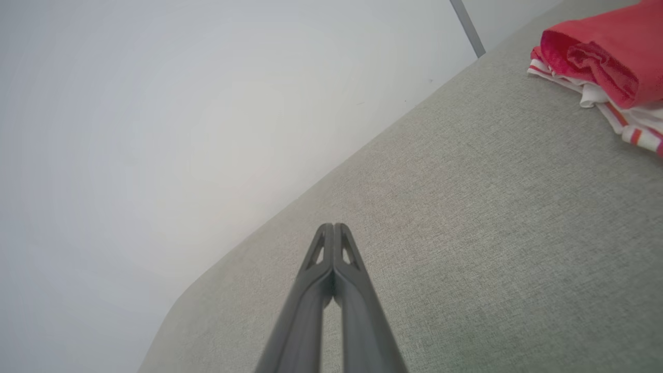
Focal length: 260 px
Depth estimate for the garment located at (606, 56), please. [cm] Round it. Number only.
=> 17
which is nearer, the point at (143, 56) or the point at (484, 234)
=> point at (484, 234)
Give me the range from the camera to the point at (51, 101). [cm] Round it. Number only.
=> 48
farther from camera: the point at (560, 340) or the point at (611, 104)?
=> point at (611, 104)
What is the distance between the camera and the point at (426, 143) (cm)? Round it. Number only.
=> 30
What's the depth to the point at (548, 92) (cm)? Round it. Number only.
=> 23
